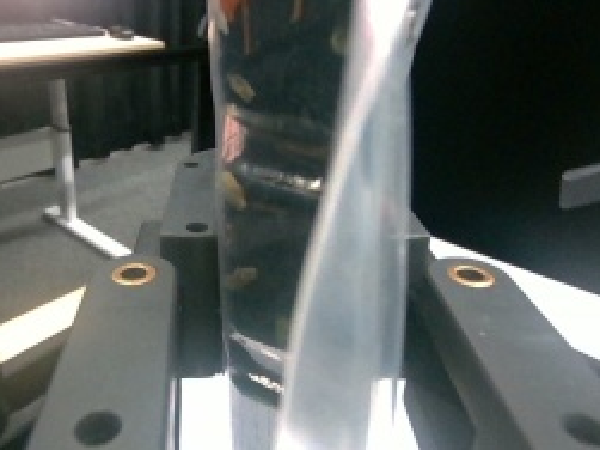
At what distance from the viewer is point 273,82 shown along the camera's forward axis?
0.216 ft

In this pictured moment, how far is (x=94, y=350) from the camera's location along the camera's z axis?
2.34 inches

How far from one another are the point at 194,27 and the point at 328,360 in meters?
2.586

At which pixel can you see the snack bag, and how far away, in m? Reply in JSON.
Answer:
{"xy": [316, 163], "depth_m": 0.067}

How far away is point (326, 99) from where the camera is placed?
6.4cm

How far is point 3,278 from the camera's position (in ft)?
5.165

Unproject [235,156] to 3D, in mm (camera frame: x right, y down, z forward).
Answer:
(-9, -10, 72)

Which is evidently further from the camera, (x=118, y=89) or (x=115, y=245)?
(x=118, y=89)

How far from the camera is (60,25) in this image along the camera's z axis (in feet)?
4.913

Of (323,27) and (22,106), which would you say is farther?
(22,106)

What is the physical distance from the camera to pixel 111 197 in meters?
2.114

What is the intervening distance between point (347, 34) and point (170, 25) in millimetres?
2512

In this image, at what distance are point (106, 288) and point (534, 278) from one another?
0.616 metres

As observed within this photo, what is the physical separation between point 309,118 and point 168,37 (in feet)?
8.245

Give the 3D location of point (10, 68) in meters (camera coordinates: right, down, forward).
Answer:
(-0.611, -0.332, 1.021)

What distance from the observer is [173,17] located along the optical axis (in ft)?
7.599

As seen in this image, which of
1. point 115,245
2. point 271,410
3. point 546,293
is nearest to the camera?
point 271,410

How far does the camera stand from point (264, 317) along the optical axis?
0.256 feet
